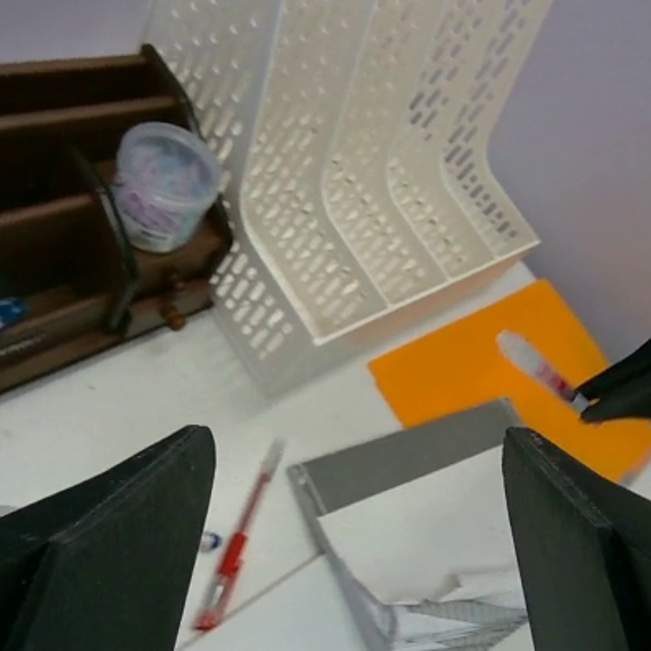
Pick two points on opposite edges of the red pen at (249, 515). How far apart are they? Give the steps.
Real size ≈ 14.4 cm
Opposite edges: (204, 631), (279, 440)
Apparent size = √((279 - 204)² + (631 - 440)²) = 205 px
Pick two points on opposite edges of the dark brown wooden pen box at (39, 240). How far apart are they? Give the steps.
Real size ≈ 17.8 cm
Opposite edges: (23, 65), (52, 370)
Apparent size = √((52 - 23)² + (370 - 65)²) = 306 px
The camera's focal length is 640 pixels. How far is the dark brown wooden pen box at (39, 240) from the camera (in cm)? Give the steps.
Distance = focal length × real size / apparent size = 640 × 17.8 / 306 = 37.2 cm
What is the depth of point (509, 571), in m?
0.516
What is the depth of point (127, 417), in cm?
43.3
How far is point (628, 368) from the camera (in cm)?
34.9
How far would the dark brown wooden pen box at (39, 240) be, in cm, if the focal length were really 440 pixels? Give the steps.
Distance = focal length × real size / apparent size = 440 × 17.8 / 306 = 25.6 cm
